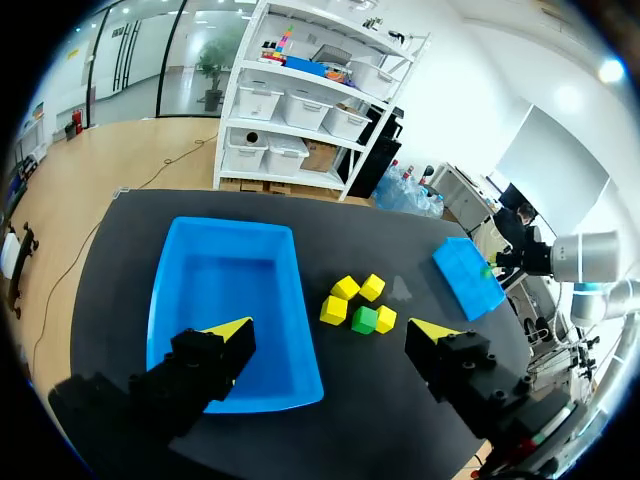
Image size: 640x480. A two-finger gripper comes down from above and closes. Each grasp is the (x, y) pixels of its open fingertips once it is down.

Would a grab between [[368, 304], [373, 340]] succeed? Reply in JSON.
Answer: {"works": true}

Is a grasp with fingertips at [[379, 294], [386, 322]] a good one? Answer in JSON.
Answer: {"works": false, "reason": "finger_hits_object"}

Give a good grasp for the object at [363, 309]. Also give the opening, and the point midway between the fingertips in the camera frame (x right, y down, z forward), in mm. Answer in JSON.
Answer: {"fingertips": [[367, 306], [374, 339]], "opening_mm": 60, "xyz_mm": [67, 126, 320]}

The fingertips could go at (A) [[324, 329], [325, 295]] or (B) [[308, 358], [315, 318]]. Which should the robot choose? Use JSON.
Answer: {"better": "A", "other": "finger_hits_object"}

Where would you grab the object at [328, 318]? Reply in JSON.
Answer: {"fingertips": [[314, 308], [346, 317]]}

